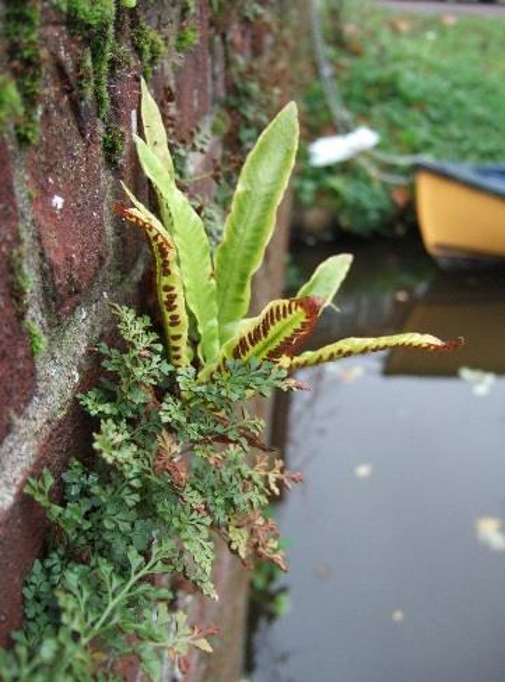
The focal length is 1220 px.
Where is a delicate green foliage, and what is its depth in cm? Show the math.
Pixel: (255, 217)
Endpoints: (221, 340), (291, 102)
Size in the image = √((291 - 221)² + (340 - 102)²) = 248 px
True size ≈ 7.0 cm
Depth = focal length × true size / size in the image = 1220 × 7.0 / 248 = 34.4 cm
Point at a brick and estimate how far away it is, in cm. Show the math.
Pixel: (66, 176)
Endpoints: (55, 20), (72, 308)
Size in the image = √((72 - 55)² + (308 - 20)²) = 289 px
True size ≈ 6.5 cm
Depth = focal length × true size / size in the image = 1220 × 6.5 / 289 = 27.4 cm
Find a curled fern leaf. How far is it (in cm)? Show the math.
Pixel: (370, 347)
Endpoints: (283, 358), (460, 338)
Size in the image = √((460 - 283)² + (358 - 338)²) = 178 px
True size ≈ 4.9 cm
Depth = focal length × true size / size in the image = 1220 × 4.9 / 178 = 33.6 cm
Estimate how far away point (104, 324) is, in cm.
30.7
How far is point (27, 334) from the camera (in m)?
0.262
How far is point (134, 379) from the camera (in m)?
0.295
